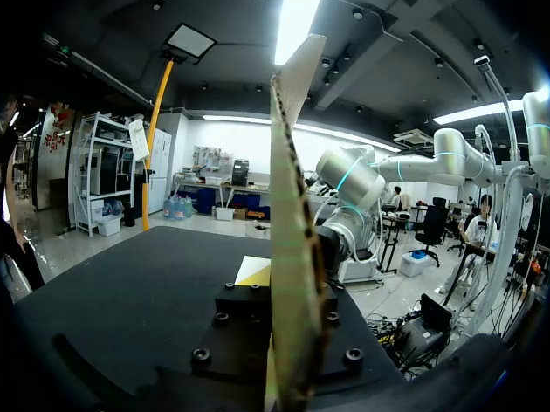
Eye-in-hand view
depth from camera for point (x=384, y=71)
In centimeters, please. Approximately 228 centimeters
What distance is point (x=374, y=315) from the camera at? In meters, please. Approximately 1.20 meters
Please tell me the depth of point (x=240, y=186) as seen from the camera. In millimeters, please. Approximately 4311 millimeters
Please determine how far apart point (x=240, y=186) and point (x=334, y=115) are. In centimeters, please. Approximately 310 centimeters
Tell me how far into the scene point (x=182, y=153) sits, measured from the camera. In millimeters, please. Approximately 4404 millimeters
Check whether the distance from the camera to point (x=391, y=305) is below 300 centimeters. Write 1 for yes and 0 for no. 1
